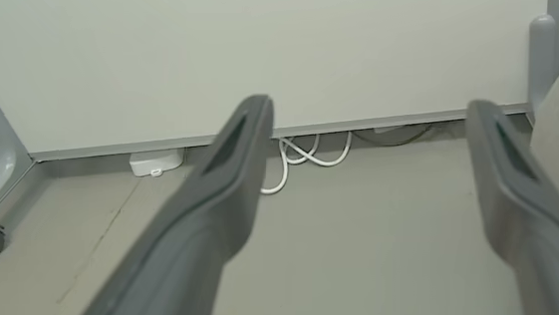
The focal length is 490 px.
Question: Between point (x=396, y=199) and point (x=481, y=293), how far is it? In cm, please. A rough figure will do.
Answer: I get 21 cm.

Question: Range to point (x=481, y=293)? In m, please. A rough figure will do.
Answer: 0.63 m, roughly.

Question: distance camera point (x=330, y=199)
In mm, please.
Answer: Looks like 833 mm.

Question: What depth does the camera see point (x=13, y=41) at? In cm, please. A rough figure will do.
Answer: Roughly 86 cm.

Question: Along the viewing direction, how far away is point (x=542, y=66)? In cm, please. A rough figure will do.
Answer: Maybe 72 cm.

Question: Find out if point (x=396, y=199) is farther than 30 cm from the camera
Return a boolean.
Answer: True

